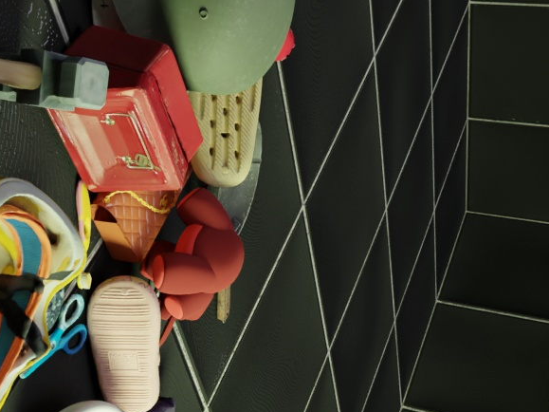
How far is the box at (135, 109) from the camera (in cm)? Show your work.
Edges: (103, 26), (103, 192)
Real size ~ 18.5 cm
Size in the image = 192 - 26 = 166 px
Focal length ~ 870 px
Depth = focal length * real size / size in the image = 870 * 18.5 / 166 = 97.0 cm
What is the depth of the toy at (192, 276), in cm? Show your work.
Edges: (203, 188), (160, 344)
Real size ~ 21.6 cm
Size in the image = sqrt((203 - 160)**2 + (344 - 188)**2) = 162 px
Depth = focal length * real size / size in the image = 870 * 21.6 / 162 = 116.0 cm
